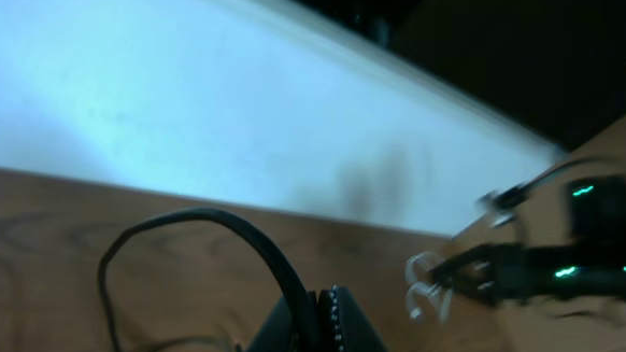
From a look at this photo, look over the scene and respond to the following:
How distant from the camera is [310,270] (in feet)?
2.276

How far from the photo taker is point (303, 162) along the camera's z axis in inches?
25.86

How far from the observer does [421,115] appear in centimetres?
64.2

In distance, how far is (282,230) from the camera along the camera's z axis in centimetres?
72.2

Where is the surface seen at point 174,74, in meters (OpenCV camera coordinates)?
(-0.182, -0.133, 0.463)

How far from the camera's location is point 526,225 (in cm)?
92.3

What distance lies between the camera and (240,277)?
0.598 m

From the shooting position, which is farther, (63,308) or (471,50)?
(471,50)

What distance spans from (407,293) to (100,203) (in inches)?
25.72

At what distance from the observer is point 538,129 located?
85.3cm

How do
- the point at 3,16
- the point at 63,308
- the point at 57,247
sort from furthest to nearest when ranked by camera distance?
1. the point at 57,247
2. the point at 63,308
3. the point at 3,16

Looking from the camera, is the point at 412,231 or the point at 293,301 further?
the point at 412,231

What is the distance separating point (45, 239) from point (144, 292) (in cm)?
14.8

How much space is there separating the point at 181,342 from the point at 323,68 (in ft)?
1.437

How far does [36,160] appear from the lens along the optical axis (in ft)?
1.668

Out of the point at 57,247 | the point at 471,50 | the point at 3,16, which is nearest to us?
the point at 3,16

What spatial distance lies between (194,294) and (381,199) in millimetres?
468

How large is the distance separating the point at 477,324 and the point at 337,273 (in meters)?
0.438

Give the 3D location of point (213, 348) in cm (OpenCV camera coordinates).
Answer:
(-14.4, 24.9, 50.0)

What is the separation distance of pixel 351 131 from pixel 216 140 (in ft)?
0.763

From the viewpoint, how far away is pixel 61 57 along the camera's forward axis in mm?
411

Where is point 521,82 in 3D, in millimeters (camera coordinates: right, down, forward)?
(496, -223, 824)

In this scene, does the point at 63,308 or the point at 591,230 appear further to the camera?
the point at 63,308
